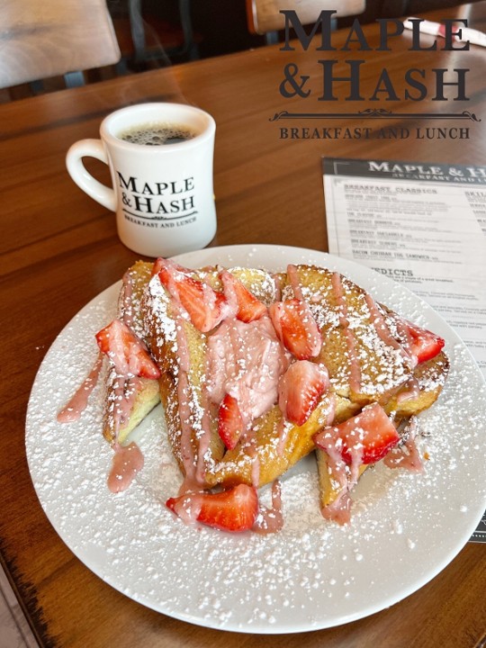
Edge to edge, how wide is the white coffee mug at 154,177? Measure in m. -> 0.086
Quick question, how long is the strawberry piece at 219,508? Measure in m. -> 0.047
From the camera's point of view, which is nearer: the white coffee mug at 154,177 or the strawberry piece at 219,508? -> strawberry piece
